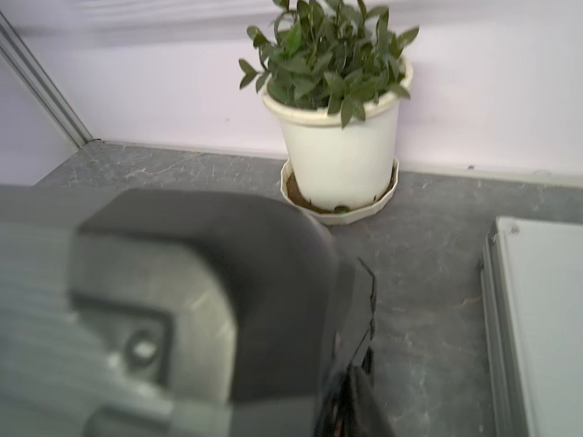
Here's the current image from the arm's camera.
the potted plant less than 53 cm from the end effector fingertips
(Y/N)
Y
